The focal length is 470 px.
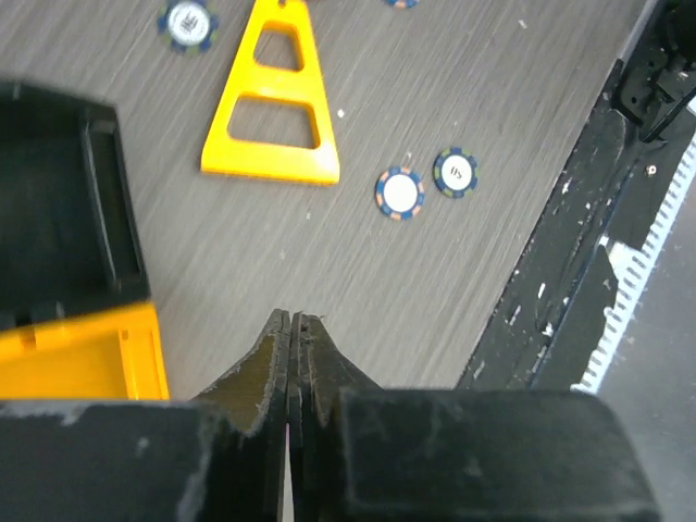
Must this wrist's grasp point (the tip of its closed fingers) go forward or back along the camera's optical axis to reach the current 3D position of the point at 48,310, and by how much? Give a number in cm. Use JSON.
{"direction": "forward", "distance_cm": 6.4}

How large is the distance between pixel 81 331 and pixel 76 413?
22.6 cm

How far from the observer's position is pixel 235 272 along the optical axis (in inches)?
12.67

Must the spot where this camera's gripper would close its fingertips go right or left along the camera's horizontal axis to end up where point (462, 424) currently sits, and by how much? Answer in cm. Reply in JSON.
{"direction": "right", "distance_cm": 2.5}

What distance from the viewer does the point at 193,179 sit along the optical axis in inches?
12.29

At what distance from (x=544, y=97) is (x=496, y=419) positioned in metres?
0.440

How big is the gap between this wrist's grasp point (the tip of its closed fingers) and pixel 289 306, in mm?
190

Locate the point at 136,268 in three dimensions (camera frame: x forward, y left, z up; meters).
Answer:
(0.268, 0.125, -0.004)

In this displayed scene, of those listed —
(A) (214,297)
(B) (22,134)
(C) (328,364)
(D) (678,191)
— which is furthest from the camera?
(D) (678,191)

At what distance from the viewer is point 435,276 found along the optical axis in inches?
14.89

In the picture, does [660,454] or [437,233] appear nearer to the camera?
[437,233]

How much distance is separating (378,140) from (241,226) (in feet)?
0.408

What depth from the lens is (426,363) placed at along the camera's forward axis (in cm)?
37.5

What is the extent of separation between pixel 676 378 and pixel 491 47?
0.349 m

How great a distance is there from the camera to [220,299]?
0.318 m

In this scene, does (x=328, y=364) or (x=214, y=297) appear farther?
(x=214, y=297)

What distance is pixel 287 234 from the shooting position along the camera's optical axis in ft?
1.101

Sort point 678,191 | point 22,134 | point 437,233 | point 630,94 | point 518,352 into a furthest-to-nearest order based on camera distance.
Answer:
1. point 678,191
2. point 630,94
3. point 518,352
4. point 437,233
5. point 22,134

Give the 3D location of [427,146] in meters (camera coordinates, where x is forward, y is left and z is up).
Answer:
(0.376, -0.062, 0.090)

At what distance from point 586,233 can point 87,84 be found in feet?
1.355

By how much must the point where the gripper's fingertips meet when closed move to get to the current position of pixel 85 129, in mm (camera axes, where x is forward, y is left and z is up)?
(100, 129, 92)

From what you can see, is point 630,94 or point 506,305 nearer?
point 506,305

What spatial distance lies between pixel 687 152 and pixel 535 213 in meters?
0.184

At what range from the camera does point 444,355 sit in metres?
0.380

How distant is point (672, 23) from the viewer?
0.447m

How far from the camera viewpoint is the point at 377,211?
0.361 meters

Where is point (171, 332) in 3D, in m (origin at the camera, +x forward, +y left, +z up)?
(0.306, 0.119, -0.048)
